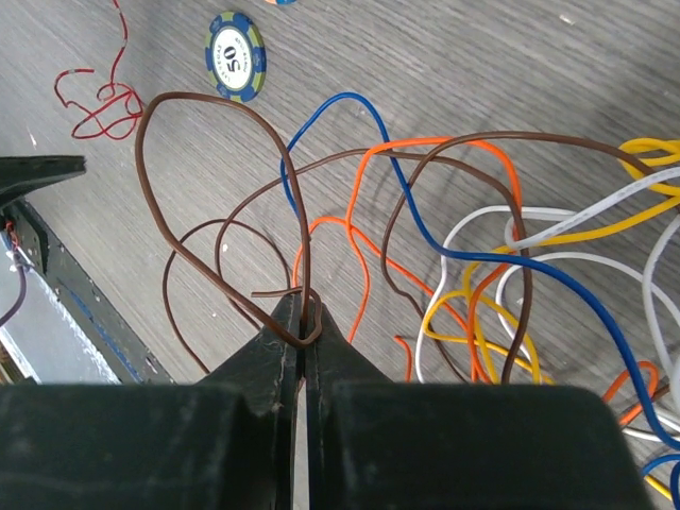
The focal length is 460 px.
Query: What is the distance between the camera and the spot at pixel 163,146 (centimeters)?
Result: Maybe 28.0 cm.
Query: how far away is the spot at pixel 69,355 from the camera in this shot
I need it in centimeters.
Result: Somewhere near 59.7 cm.
Query: Depth of the spot at pixel 170,258 from the viewer (centimeters)?
Result: It's roughly 32.2 cm from the lens.
Query: Hey, which is nearer the camera, the spot at pixel 646,215 or the spot at pixel 447,200?
Result: The spot at pixel 646,215 is closer.
Query: Of the spot at pixel 554,286 and the spot at pixel 453,373, which is a longer way from the camera?
Result: That's the spot at pixel 453,373.
